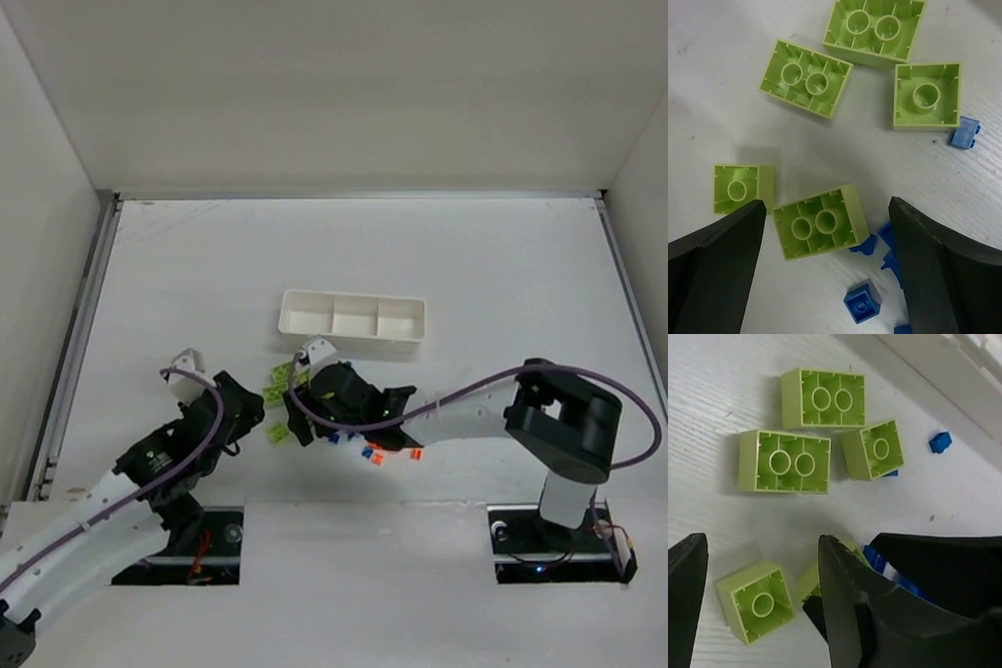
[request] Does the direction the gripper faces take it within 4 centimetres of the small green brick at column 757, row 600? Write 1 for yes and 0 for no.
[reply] 0
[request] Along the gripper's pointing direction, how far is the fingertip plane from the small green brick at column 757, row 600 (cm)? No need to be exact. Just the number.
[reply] 1
